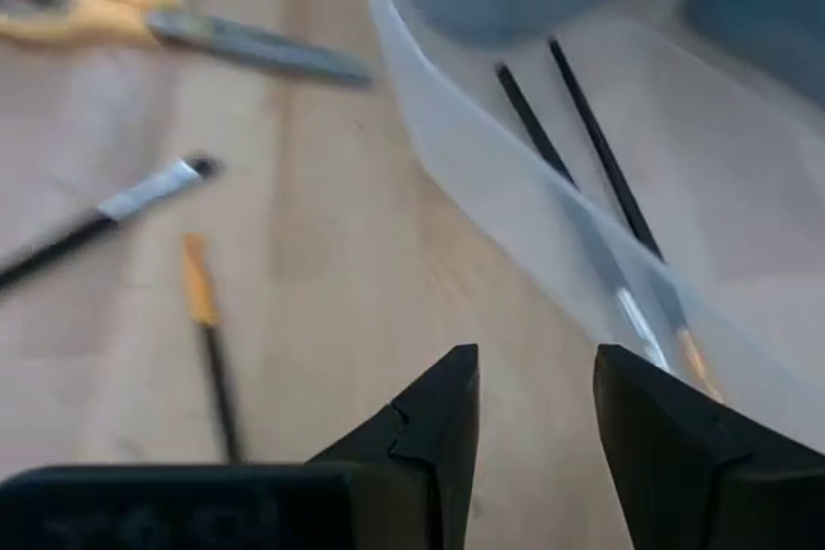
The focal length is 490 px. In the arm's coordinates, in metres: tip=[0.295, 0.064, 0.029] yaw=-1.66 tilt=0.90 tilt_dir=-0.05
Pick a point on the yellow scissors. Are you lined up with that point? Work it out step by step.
Yellow scissors: at (203, 29)
Spot straight below the gripper: (527, 407)
Gap right in the image ≈ -0.135 m
Gap up in the image ≈ 0.159 m
Image right, in the arm's axes = (cos(yaw), sin(yaw)) = (cos(-1.66), sin(-1.66)) = (-0.089, -0.996)
Image up, in the arm's axes = (-sin(yaw), cos(yaw)) = (0.996, -0.089)
Move = gap right * image right + gap up * image up = -0.135 * (-0.089, -0.996) + 0.159 * (0.996, -0.089) = (0.170, 0.120) m
Target = tip + move = (0.295, 0.064) + (0.170, 0.120) = (0.465, 0.184) m
Length of the move = sqrt(0.170^2 + 0.120^2) = 0.208 m
Lined up (within 0.02 m)? 0.208 >= 0.02, so no
